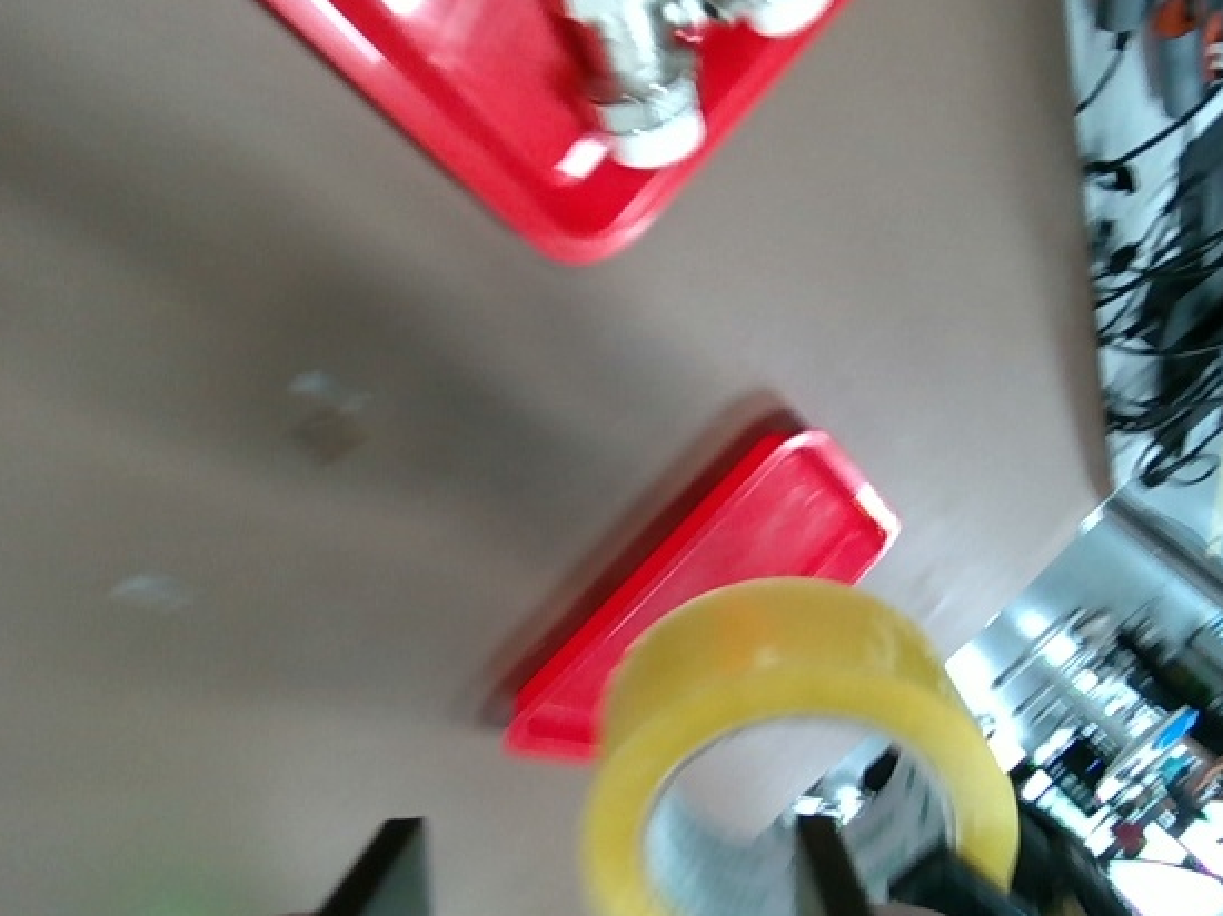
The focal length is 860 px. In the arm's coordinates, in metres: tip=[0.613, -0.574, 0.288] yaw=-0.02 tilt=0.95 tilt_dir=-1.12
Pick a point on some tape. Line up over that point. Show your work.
Tape: pixel (772, 650)
Spot straight below the gripper: (213, 188)
Gap right in the picture ≈ 0.066 m
Gap up in the picture ≈ -0.032 m
Picture right, in the arm's axes = (cos(yaw), sin(yaw)) = (cos(-0.02), sin(-0.02)) = (1.000, -0.020)
Picture up, in the arm's axes = (-sin(yaw), cos(yaw)) = (0.020, 1.000)
Move = gap right × picture right + gap up × picture up = 0.066 × (1.000, -0.020) + (-0.032) × (0.020, 1.000) = (0.065, -0.033) m
Target = tip + move = (0.613, -0.574) + (0.065, -0.033) = (0.678, -0.607) m
Distance to move = √(0.065² + (-0.033)²) = 0.073 m
Already lined up (within 0.02 m)? 0.073 ≥ 0.02, so no
